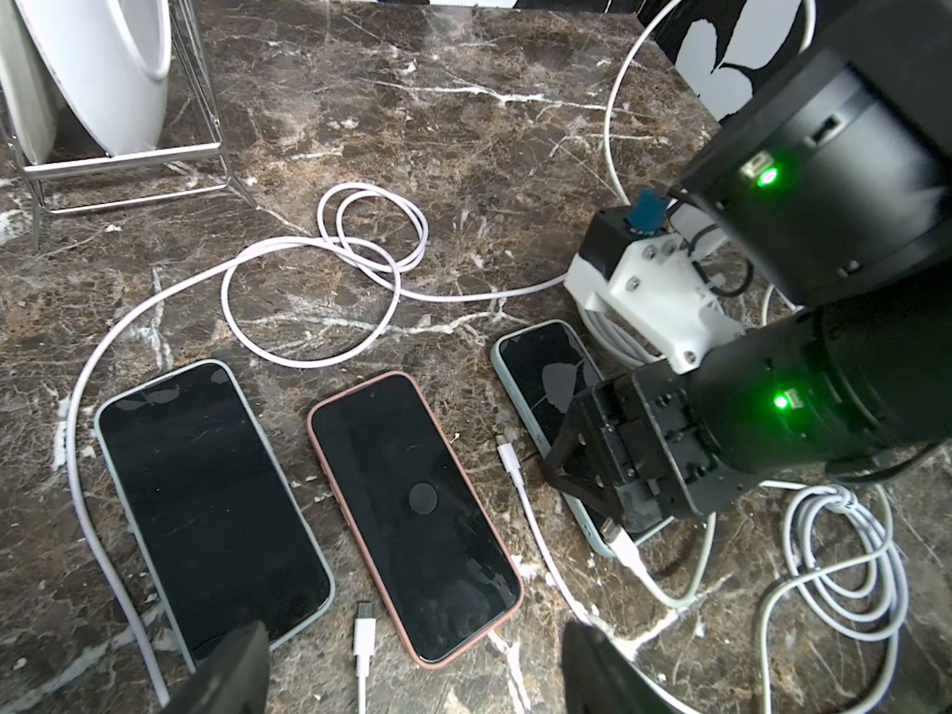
the loose plug at column 365, row 627 left/right of gripper = Left
the loose plug at column 365, row 627 along-axis offset from fingertips = 96 mm
sideways alignment to the pink phone at column 411, row 518 = 1 mm to the left
the pink phone at column 411, row 518 depth along approach from the jaw tips = 139 mm
